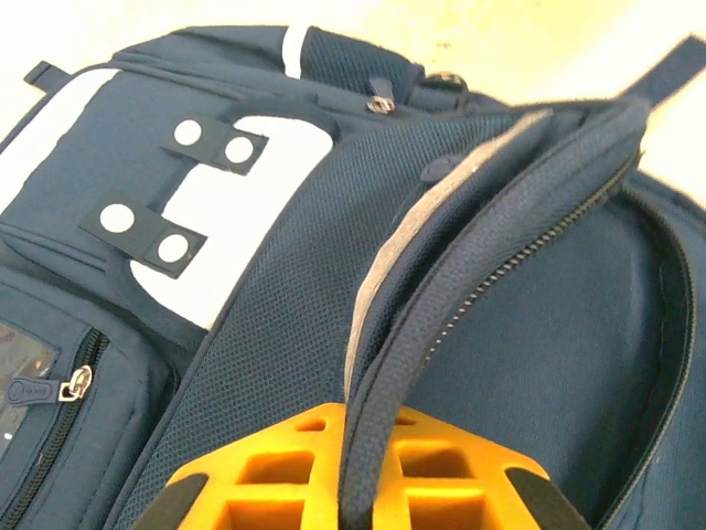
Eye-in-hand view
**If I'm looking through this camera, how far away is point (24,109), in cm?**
36.2 cm.

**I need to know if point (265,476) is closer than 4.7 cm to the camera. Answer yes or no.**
No

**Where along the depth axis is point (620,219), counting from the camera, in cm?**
Its depth is about 16.7 cm.

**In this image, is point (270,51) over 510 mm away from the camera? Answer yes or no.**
No

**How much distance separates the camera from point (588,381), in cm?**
I'd estimate 15.5 cm.

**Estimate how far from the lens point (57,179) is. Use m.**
It's about 0.231 m away.

